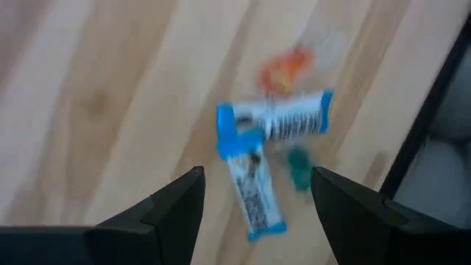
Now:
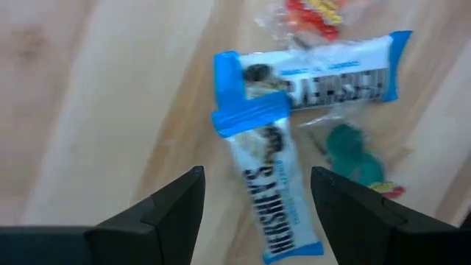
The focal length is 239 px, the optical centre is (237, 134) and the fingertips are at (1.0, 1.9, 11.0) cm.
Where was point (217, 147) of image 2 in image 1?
[218, 163]
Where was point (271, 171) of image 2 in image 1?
[253, 178]
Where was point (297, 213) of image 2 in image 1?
[269, 204]
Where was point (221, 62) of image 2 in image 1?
[221, 111]
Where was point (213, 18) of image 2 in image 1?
[215, 85]
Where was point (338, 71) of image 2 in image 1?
[291, 115]
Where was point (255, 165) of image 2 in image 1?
[243, 175]
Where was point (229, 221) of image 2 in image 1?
[226, 212]
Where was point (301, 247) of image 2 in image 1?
[272, 227]
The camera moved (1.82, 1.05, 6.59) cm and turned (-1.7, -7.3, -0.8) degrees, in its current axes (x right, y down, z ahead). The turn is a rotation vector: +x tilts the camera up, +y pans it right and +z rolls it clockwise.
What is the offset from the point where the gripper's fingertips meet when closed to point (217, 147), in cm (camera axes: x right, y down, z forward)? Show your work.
In image 1: (218, 163)
Lens distortion: small
With the camera's turn undone = (218, 163) rotated by (1.7, 7.3, 0.8) degrees = (248, 156)
Disparity in x = 248 - 217 = 31 px
Pixels from centre = 248 - 237 = 11 px
Depth = (focal length * move right - pixels from centre * move ahead) / disparity = (239 * 1.82 - 11 * 6.59) / 31 = (434.98 - 72.49) / 31 = 362.49 / 31 = 11.7 cm
Right of the camera = (x - centre x) * depth / focal length = (217 - 237) * 11.7 / 239 = -1.0 cm
Down from the camera = (y - centre y) * depth / focal length = (147 - 134) * 11.7 / 239 = 0.6 cm
Offset = (right, down, depth) - fingertips = (-1.0, 0.6, 11.7) - (1.0, 1.9, 11.0) = (-2.0, -1.3, 0.7) cm
Between the fingers? maybe
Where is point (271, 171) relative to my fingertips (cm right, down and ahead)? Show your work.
In image 1: (253, 178)
Lens distortion: small
With the camera's turn undone = (253, 178) rotated by (1.7, 7.3, 0.8) degrees = (283, 172)
Disparity in x = 283 - 271 = 12 px
Pixels from centre = 283 - 237 = 46 px
Depth = (focal length * move right - pixels from centre * move ahead) / disparity = (239 * 1.82 - 46 * 6.59) / 12 = (434.98 - 303.14) / 12 = 131.84 / 12 = 11.0 cm
Right of the camera = (x - centre x) * depth / focal length = (271 - 237) * 11.0 / 239 = 1.6 cm
Down from the camera = (y - centre y) * depth / focal length = (171 - 134) * 11.0 / 239 = 1.7 cm
Offset = (right, down, depth) - fingertips = (1.6, 1.7, 11.0) - (1.0, 1.9, 11.0) = (0.6, -0.2, 0.0) cm
Between the fingers? yes
